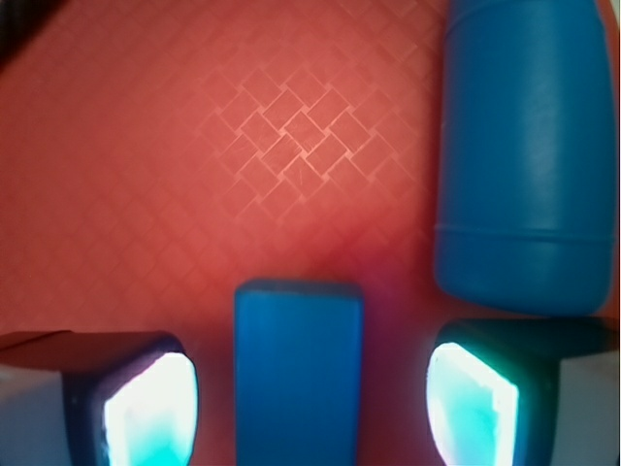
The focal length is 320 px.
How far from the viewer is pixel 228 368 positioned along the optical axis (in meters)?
0.098

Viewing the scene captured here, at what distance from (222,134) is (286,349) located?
0.205 feet

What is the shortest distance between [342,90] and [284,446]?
0.304 feet

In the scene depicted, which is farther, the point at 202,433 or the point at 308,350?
the point at 202,433

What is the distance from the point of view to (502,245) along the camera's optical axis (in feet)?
0.212

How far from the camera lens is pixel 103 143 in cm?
9.7

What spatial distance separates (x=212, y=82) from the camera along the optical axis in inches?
3.61

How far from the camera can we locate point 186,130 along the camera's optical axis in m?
0.094

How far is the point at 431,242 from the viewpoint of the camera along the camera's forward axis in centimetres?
9.1

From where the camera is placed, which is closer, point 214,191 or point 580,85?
point 580,85

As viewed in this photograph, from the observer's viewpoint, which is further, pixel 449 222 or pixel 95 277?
pixel 95 277

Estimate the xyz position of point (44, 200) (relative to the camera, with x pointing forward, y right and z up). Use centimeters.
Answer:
(9.8, -8.1, 1.2)

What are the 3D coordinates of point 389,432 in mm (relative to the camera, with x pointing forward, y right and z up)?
(95, 29, -60)

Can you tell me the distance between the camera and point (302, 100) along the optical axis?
3.58 inches

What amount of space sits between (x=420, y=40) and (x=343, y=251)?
0.209ft

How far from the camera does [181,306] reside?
0.321 feet

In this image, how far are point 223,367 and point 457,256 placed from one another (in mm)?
74

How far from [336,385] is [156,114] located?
0.292 feet

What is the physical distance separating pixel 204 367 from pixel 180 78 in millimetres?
88

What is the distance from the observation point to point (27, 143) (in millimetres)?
97

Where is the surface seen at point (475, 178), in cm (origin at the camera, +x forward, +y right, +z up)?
(6.9, 4.0, 1.3)
